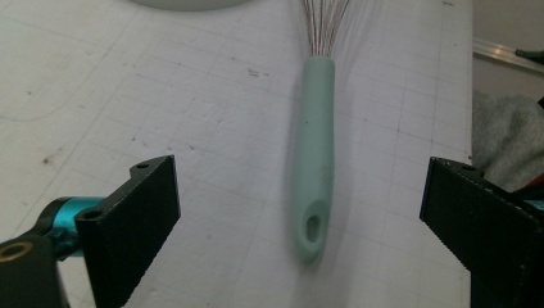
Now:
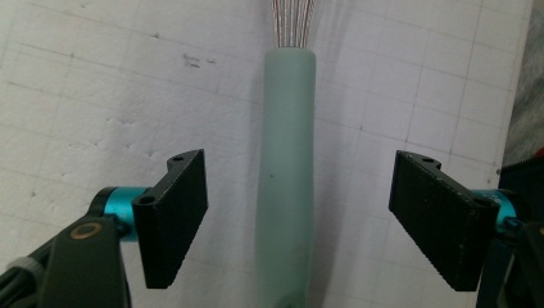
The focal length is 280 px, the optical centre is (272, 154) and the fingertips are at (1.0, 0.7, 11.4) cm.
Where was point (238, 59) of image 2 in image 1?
[283, 74]
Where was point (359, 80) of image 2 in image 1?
[363, 92]
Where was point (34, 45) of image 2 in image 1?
[157, 57]
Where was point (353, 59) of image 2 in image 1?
[358, 80]
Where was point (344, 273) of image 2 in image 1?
[357, 218]
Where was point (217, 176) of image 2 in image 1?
[264, 139]
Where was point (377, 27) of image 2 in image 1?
[373, 65]
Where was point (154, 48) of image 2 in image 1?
[230, 64]
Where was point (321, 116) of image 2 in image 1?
[338, 110]
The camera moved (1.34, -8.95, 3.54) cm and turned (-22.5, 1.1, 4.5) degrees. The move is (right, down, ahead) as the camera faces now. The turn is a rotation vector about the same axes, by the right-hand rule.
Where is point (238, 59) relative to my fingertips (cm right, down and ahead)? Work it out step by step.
In image 1: (283, 74)
Lens distortion: small
With the camera's turn undone = (283, 74) rotated by (22.5, -1.1, -4.5) degrees = (267, -69)
Shift in y = -69 - 59 = -128 px
Pixels from centre = -69 - 154 = -223 px
Depth = (focal length × move down - pixels from centre × move ahead) / shift = (280 × (-8.95) - (-223) × 3.54) / (-128) = (-2506 - (-789.42)) / (-128) = -1716.58 / (-128) = 13.4 cm
Right of the camera = (x - centre x) × depth / focal length = (238 - 272) × 13.4 / 280 = -1.6 cm
Down from the camera = (y - centre y) × depth / focal length = (59 - 154) × 13.4 / 280 = -4.5 cm
Offset = (right, down, depth) - fingertips = (-1.6, -4.5, 13.4) - (1.0, 0.7, 11.4) = (-2.6, -5.2, 2.0) cm
Between the fingers? no
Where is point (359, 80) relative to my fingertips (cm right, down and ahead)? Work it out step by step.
In image 1: (363, 92)
Lens distortion: small
With the camera's turn undone = (363, 92) rotated by (22.5, -1.1, -4.5) degrees = (363, -50)
Shift in y = -50 - 80 = -130 px
Pixels from centre = -50 - 154 = -204 px
Depth = (focal length × move down - pixels from centre × move ahead) / shift = (280 × (-8.95) - (-204) × 3.54) / (-130) = (-2506 - (-722.16)) / (-130) = -1783.84 / (-130) = 13.7 cm
Right of the camera = (x - centre x) × depth / focal length = (359 - 272) × 13.7 / 280 = 4.3 cm
Down from the camera = (y - centre y) × depth / focal length = (80 - 154) × 13.7 / 280 = -3.6 cm
Offset = (right, down, depth) - fingertips = (4.3, -3.6, 13.7) - (1.0, 0.7, 11.4) = (3.3, -4.3, 2.3) cm
Between the fingers? no
